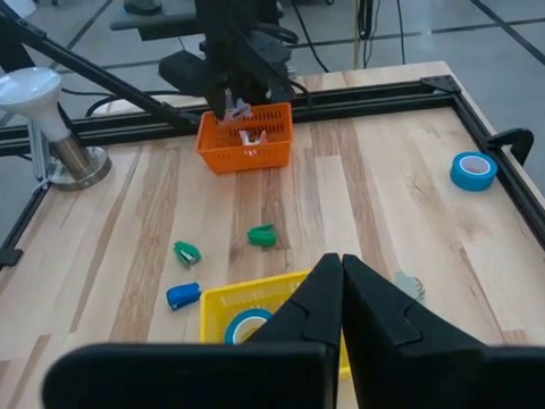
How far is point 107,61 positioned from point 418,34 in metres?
2.504

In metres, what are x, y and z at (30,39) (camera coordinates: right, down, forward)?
(-0.361, -0.247, 0.584)

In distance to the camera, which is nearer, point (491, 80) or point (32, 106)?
point (32, 106)

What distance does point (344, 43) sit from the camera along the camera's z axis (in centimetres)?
285.5

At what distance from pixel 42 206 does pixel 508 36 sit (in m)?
3.182

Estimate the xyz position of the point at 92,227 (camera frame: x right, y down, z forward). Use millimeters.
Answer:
(-267, 35, 576)

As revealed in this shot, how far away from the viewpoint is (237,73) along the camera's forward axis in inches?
20.14

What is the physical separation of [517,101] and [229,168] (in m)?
2.153

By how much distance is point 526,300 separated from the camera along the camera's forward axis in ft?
1.284

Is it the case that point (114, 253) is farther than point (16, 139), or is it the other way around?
point (16, 139)

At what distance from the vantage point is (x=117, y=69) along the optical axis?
2962 millimetres

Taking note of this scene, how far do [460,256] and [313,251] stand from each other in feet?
0.611

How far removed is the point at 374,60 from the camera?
260.7 centimetres

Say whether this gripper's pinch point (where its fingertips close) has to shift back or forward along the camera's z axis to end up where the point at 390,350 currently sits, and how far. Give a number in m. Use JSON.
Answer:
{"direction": "back", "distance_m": 0.048}

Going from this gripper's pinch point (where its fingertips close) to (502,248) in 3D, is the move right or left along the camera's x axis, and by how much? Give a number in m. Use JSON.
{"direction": "right", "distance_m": 0.272}

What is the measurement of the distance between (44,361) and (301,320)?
479 mm

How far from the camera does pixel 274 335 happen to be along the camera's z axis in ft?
0.200

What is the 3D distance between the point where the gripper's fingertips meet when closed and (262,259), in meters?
0.386

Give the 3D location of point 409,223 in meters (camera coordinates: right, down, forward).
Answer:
(0.189, 0.026, 0.492)

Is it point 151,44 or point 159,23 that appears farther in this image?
point 151,44

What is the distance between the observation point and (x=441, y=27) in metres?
2.845

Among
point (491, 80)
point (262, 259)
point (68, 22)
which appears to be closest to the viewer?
point (262, 259)

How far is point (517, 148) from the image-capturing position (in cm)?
54.4

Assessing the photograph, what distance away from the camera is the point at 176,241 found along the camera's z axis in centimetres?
53.3

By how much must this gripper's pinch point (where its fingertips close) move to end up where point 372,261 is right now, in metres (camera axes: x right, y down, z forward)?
(0.108, 0.054, 0.352)

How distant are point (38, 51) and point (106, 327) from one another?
472 mm

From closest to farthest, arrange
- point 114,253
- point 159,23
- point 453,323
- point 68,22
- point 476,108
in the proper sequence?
point 453,323 < point 114,253 < point 476,108 < point 159,23 < point 68,22
